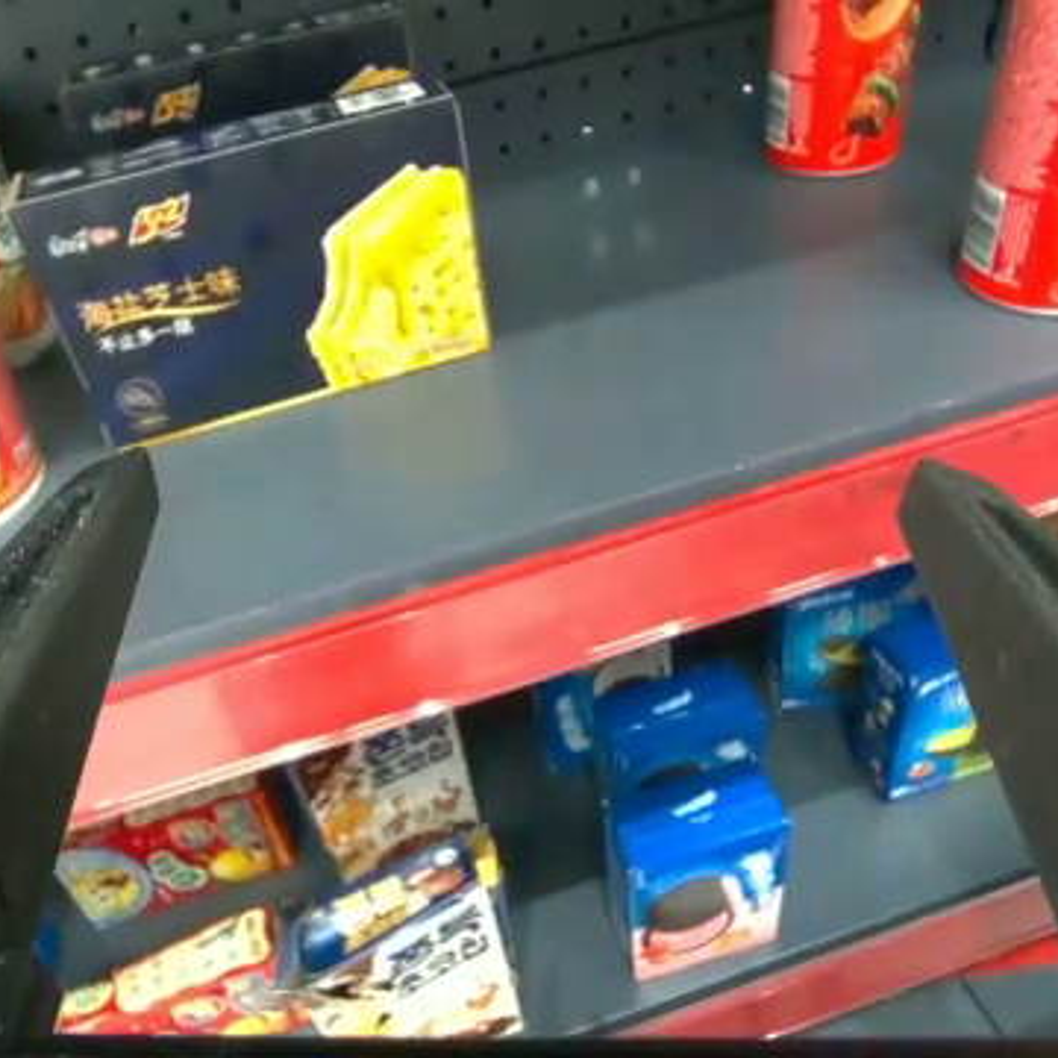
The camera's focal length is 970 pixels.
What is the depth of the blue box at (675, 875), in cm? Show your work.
True size ≈ 10.2 cm
Opposite edges: (613, 894), (787, 841)
Apparent size = √((787 - 613)² + (894 - 841)²) = 182 px
Distance = focal length × true size / apparent size = 970 × 10.2 / 182 = 54.4 cm
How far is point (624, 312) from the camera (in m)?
0.41
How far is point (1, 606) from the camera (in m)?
0.09
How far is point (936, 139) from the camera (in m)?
0.51
